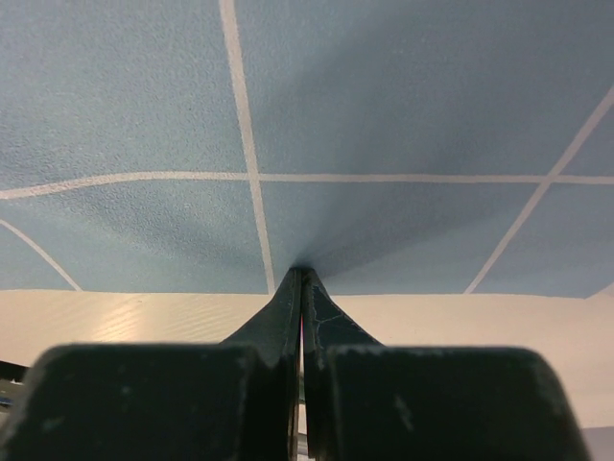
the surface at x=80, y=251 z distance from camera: 13.8 cm.
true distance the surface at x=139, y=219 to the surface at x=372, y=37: 9.0 cm.
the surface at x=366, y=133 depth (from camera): 9.7 cm.
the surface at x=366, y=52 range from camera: 8.1 cm.
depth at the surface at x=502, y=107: 9.0 cm.
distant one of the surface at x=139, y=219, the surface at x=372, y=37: The surface at x=139, y=219.
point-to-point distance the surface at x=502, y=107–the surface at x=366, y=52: 3.7 cm.
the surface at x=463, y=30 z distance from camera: 7.7 cm.
